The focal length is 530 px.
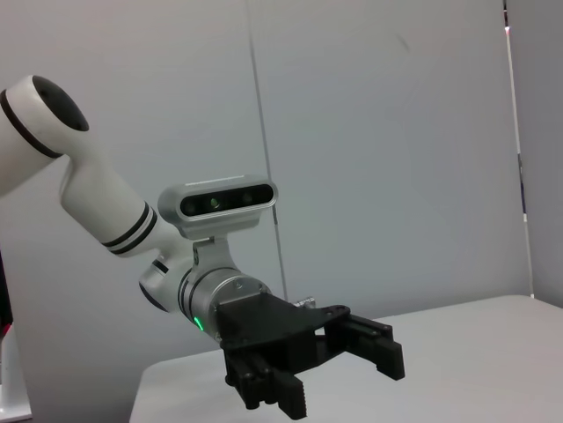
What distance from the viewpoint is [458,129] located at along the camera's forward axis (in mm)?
868

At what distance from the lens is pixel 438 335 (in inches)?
30.56

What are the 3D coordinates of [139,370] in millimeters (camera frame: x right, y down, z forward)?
(-226, 241, 821)

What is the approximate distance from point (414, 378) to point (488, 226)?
0.36 meters

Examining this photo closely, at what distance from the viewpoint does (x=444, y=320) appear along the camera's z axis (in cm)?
83.2

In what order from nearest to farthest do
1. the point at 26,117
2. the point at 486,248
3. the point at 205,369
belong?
the point at 26,117
the point at 205,369
the point at 486,248

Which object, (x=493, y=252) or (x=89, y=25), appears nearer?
(x=89, y=25)

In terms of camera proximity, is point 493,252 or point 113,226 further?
point 493,252

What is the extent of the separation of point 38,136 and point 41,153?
0.02m

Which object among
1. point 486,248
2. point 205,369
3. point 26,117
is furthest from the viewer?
point 486,248

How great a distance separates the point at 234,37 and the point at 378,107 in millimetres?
248

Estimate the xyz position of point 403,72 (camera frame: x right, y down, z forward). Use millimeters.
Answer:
(183, -221, 845)

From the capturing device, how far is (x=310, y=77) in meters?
0.83

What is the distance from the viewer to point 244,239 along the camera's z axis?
84.3 cm

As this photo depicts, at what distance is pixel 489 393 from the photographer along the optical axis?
0.59 metres

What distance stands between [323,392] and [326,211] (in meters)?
0.31

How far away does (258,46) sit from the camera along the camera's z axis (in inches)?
31.90

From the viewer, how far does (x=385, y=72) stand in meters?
0.84

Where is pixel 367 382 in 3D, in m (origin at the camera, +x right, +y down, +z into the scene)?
(0.097, 0.206, 0.653)

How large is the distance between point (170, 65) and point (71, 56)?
0.14 meters

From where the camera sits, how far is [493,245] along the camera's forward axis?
35.48 inches

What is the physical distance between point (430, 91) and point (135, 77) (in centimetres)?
45.7

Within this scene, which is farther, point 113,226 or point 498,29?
point 498,29
